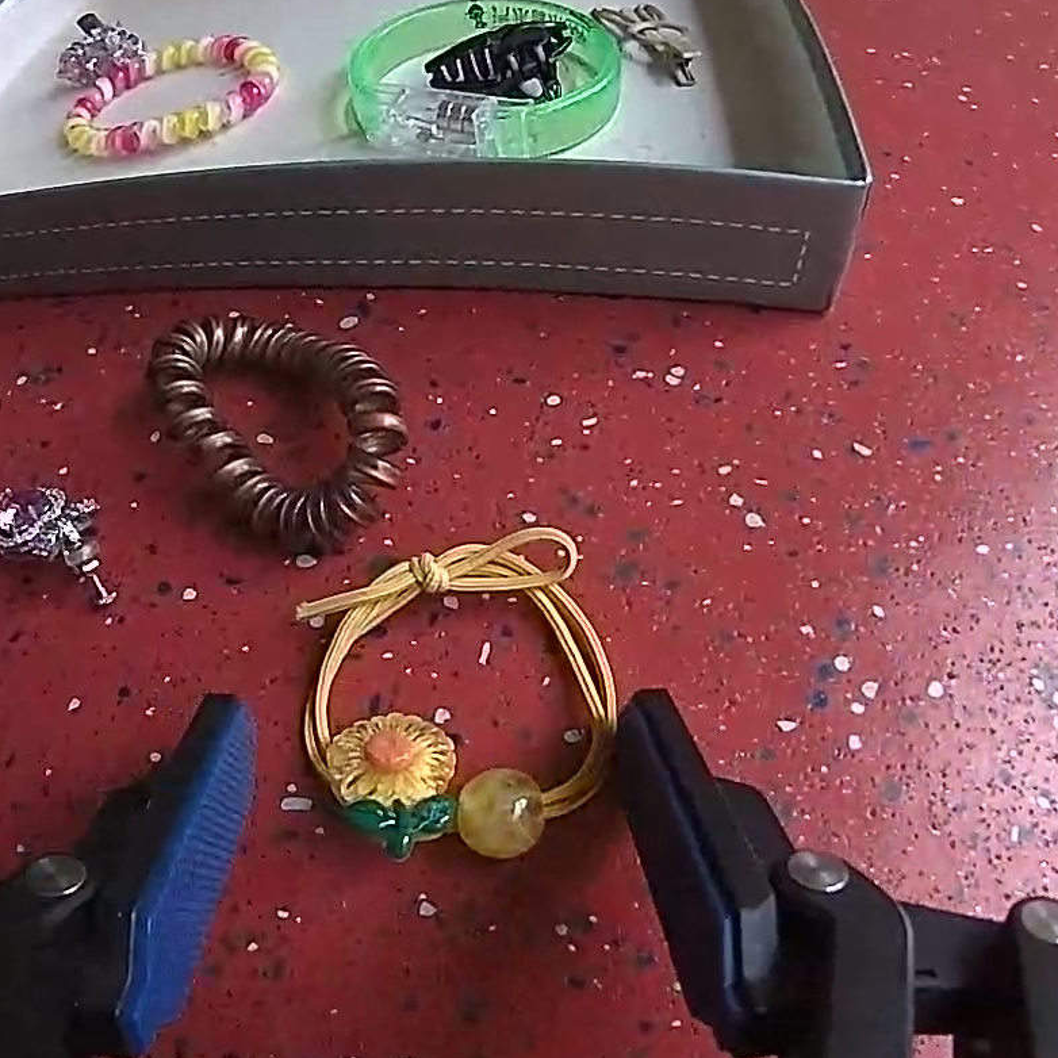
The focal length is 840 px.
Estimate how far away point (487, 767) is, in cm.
12.7
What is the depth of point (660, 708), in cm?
10.8
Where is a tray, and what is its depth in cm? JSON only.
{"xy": [727, 188], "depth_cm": 14.1}
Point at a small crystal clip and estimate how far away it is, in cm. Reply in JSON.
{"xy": [35, 524], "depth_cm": 15.1}
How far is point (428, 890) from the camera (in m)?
0.12
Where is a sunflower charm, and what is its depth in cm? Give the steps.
Pixel: (388, 767)
Opposite edges: (341, 807), (455, 758)
Size in the image = sqrt((455 - 341)^2 + (807 - 758)^2) = 124 px
Real size: about 1.9 cm
Distance from the camera = focal length * real size / size in the image = 840 * 1.9 / 124 = 12.9 cm
